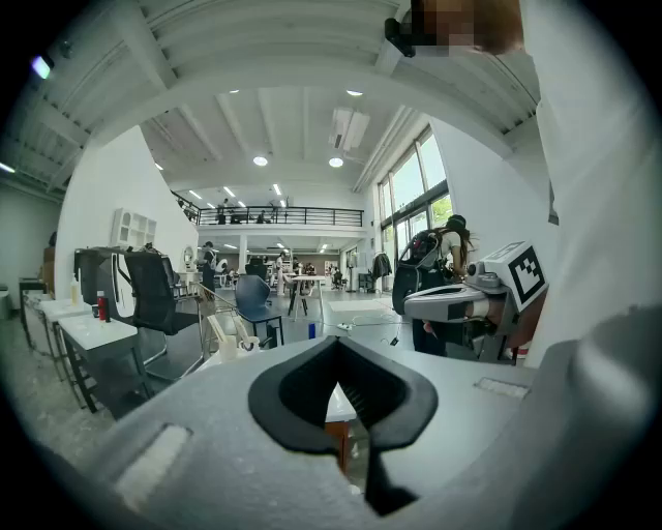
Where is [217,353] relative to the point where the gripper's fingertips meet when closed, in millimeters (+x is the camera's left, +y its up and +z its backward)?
(596, -417, -505)

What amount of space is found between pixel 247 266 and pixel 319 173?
5.303 meters

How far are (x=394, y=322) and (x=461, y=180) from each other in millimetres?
2715

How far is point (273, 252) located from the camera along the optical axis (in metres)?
7.286

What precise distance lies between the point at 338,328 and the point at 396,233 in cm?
383.5

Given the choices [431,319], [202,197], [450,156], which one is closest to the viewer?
[431,319]

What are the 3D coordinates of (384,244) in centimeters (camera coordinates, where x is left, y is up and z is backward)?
(-194.1, 63.1, -576.5)

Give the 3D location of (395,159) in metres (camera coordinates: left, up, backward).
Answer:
(-2.038, 3.330, -4.382)

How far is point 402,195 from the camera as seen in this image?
4.460 m

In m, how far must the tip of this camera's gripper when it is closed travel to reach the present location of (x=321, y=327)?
2.454

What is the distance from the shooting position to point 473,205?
6.206 feet

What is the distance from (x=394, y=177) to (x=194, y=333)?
655.1cm

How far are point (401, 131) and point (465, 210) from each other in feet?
9.957

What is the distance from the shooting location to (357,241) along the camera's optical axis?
7226mm

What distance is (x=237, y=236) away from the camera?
600.1 cm

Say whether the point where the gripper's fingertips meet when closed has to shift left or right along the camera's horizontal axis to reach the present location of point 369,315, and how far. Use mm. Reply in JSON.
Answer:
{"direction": "right", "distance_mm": 720}

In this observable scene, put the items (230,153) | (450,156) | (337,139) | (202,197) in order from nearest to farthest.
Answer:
(450,156)
(337,139)
(230,153)
(202,197)

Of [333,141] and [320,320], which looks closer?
[320,320]

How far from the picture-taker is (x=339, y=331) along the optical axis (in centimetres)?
217.9

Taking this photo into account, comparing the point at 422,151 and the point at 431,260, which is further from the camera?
the point at 422,151

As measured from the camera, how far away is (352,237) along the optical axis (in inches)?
268.83

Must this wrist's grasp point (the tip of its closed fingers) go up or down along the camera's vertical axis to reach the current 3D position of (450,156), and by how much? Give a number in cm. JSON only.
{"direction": "up", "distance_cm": 199.4}

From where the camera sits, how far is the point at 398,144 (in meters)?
3.667

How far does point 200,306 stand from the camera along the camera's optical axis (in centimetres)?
116.4

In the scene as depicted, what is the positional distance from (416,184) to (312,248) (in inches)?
210.70

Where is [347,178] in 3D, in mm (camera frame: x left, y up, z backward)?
(-628, 3837, -6698)

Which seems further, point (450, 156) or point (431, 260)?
point (450, 156)
